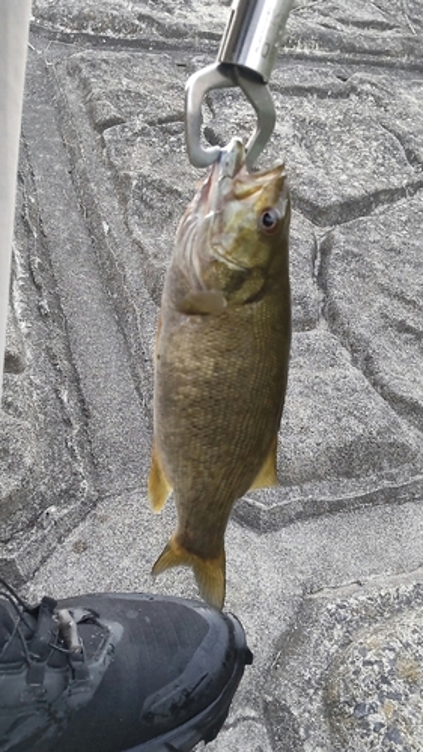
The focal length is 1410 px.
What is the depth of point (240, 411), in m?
0.814
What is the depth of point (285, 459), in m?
1.139
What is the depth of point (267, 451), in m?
0.828
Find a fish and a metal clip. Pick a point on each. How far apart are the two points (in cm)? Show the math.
Fish: pixel (220, 360), depth ≈ 80.9 cm
Metal clip: pixel (226, 81), depth ≈ 74.8 cm
Difference in the image plane ≈ 14.7 cm
Depth difference = 80.9 - 74.8 = 6.1 cm
Total distance = √(difference in the image plane² + depth difference²) = √(14.7² + 6.1²) = 15.9 cm
